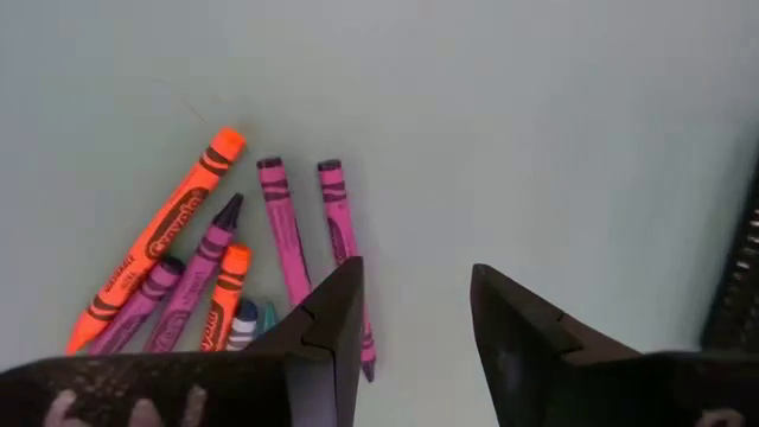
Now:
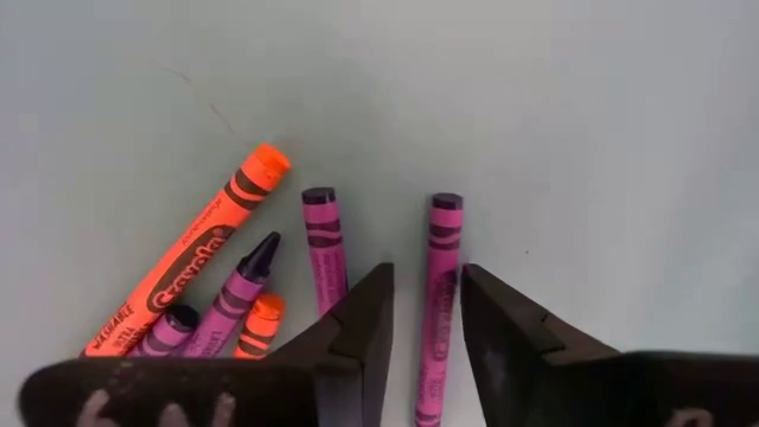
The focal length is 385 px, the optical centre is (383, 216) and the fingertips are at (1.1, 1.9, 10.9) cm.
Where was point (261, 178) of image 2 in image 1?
[226, 152]
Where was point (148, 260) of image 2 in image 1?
[146, 220]
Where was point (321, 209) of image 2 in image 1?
[272, 171]
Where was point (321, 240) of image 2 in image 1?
[274, 195]
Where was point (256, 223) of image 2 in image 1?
[224, 186]
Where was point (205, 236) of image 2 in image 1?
[187, 197]
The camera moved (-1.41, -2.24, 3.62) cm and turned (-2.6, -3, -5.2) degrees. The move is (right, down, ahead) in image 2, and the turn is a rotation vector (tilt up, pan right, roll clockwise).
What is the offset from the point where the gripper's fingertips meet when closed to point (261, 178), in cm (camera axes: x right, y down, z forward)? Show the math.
In image 1: (226, 152)
Lens distortion: small
Without the rotation = (226, 152) rotated by (2.6, 3, 5.2) degrees = (255, 122)
Parallax in y = 122 - 178 = -56 px
Pixels from centre = 122 - 216 = -94 px
Depth = (focal length * move down - pixels from centre * move ahead) / parallax = (385 * (-2.24) - (-94) * 3.62) / (-56) = (-862.4 - (-340.28)) / (-56) = -522.12 / (-56) = 9.3 cm
Right of the camera = (x - centre x) * depth / focal length = (261 - 383) * 9.3 / 385 = -2.9 cm
Down from the camera = (y - centre y) * depth / focal length = (178 - 216) * 9.3 / 385 = -0.9 cm
From the fingertips = (right, down, depth) - fingertips = (-2.9, -0.9, 9.3) - (1.1, 1.9, 10.9) = (-4.0, -2.8, -1.6) cm
Would the fingertips close on that exact spot? no
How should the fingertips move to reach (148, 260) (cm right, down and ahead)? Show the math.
In image 1: (146, 220)
Lens distortion: small
Without the rotation = (146, 220) rotated by (2.6, 3, 5.2) degrees = (174, 183)
Parallax in y = 183 - 260 = -77 px
Pixels from centre = 183 - 216 = -33 px
Depth = (focal length * move down - pixels from centre * move ahead) / parallax = (385 * (-2.24) - (-33) * 3.62) / (-77) = (-862.4 - (-119.46)) / (-77) = -742.94 / (-77) = 9.6 cm
Right of the camera = (x - centre x) * depth / focal length = (148 - 383) * 9.6 / 385 = -5.9 cm
Down from the camera = (y - centre y) * depth / focal length = (260 - 216) * 9.6 / 385 = 1.1 cm
From the fingertips = (right, down, depth) - fingertips = (-5.9, 1.1, 9.6) - (1.1, 1.9, 10.9) = (-7.0, -0.8, -1.3) cm
Would the fingertips close on that exact spot? no
